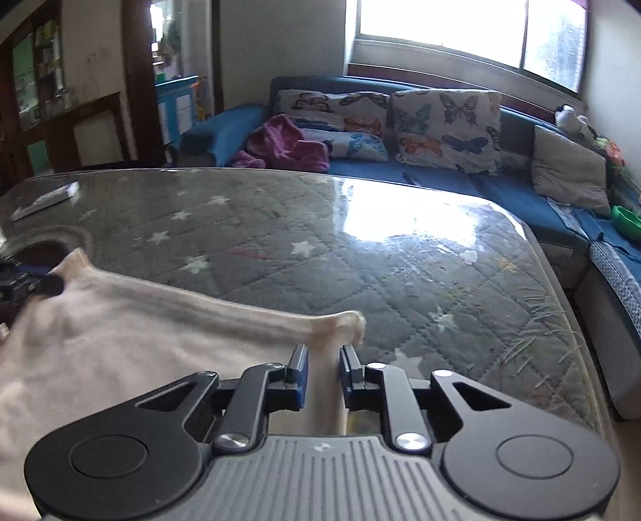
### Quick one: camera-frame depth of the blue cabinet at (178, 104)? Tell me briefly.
Estimated at 2.74 m.

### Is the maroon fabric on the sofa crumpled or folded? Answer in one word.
Crumpled

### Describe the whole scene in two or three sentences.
A gripper is reaching toward a light-coloured cloth on a table with a quilted, star-patterned surface. Behind the table is a corner sofa with patterned cushions and a crumpled piece of fabric, beneath a bright window. A doorway and wooden furniture can be seen on the left.

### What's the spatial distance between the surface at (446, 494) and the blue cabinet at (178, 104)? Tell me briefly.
3.58 m or so.

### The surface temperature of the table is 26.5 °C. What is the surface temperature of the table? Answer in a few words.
26.5 °C

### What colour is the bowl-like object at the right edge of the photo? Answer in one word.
Green

